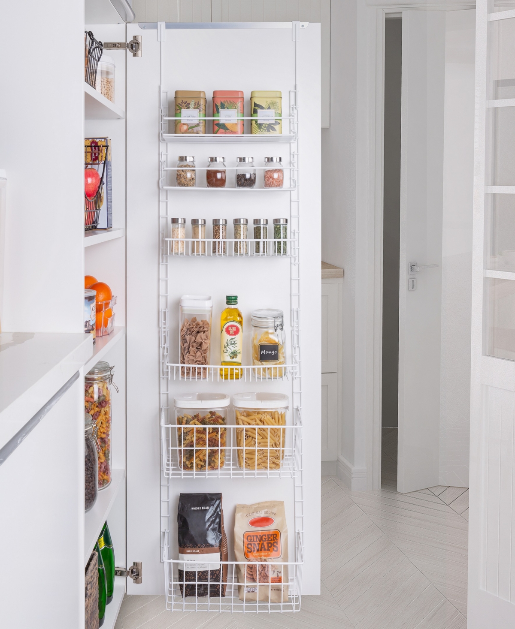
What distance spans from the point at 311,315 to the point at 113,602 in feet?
3.58

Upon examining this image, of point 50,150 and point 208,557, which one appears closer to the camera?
point 50,150

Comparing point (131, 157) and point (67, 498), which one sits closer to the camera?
point (67, 498)

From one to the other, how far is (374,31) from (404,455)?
1972mm

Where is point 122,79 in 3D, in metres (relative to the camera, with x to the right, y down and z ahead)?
(-0.42, -0.73, 1.84)

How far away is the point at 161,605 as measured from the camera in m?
1.96

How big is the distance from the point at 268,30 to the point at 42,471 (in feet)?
4.80

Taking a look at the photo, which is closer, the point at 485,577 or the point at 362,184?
the point at 485,577

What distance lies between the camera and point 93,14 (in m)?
1.80

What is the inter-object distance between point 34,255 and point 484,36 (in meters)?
1.37

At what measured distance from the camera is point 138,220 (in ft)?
6.20

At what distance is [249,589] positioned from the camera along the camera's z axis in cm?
192

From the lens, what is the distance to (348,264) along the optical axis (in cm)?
292

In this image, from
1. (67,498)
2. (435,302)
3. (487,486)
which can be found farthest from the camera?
(435,302)

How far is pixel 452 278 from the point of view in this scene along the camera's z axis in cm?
270

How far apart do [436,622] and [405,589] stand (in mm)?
198

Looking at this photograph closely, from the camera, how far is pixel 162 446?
6.05 ft

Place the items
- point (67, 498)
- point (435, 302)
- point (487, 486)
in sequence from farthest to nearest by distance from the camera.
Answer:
point (435, 302) > point (487, 486) > point (67, 498)

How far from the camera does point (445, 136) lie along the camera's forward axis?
264 cm

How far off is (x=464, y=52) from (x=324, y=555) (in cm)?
218

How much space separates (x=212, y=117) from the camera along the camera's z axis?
1764 mm

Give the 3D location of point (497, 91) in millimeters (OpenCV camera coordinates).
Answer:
(677, -630, 1685)

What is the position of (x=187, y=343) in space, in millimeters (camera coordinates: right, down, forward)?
(-212, 87, 1816)
